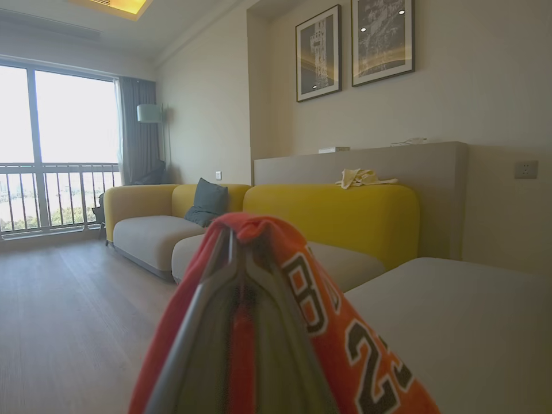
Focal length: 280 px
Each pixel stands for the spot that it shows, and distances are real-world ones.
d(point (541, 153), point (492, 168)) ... 0.19 m
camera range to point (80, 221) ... 2.97 m
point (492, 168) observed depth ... 1.40 m
